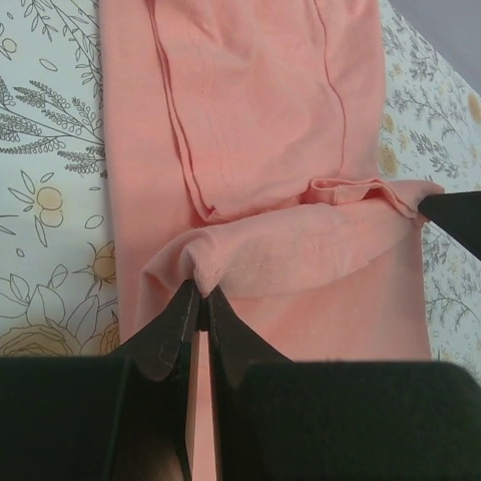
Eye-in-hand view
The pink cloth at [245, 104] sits 13.6 cm from the gripper's fingertips.
